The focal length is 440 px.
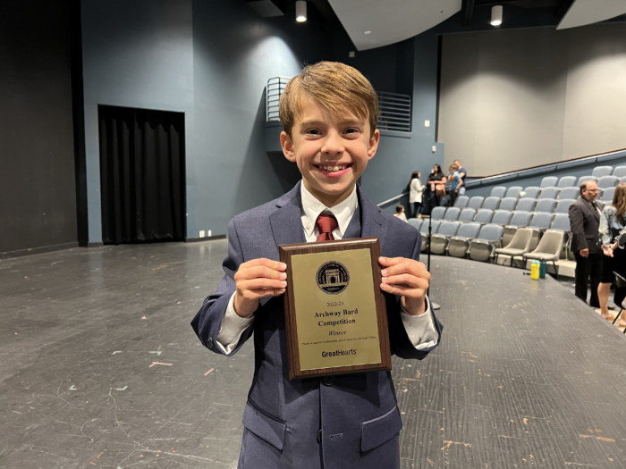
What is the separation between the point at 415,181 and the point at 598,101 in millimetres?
4909

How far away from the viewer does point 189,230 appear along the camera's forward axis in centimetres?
824

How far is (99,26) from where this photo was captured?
23.0ft

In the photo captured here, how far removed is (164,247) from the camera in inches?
300

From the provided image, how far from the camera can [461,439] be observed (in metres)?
1.90

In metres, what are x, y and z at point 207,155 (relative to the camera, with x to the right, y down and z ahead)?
(-2.01, -1.50, 8.36)

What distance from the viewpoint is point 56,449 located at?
1.80m

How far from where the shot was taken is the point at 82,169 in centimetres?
738

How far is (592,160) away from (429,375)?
8.43 meters

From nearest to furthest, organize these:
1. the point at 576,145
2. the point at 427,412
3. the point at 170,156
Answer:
the point at 427,412 < the point at 170,156 < the point at 576,145

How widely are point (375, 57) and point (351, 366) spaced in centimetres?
1210

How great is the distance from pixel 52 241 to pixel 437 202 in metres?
7.43

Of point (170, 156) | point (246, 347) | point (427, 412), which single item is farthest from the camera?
point (170, 156)

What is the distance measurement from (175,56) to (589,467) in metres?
8.02

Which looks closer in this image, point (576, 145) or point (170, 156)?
point (170, 156)

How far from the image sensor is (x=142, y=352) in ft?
9.26

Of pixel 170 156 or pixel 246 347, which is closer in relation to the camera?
pixel 246 347

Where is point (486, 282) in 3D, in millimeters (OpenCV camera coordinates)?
(1936, 537, 4871)

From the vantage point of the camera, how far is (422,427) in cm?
200

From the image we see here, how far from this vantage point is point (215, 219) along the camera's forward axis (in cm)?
866

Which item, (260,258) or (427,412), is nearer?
(260,258)

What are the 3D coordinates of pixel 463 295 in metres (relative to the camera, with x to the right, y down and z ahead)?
(1.49, 0.60, 4.33)

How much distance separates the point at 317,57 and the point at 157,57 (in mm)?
4910
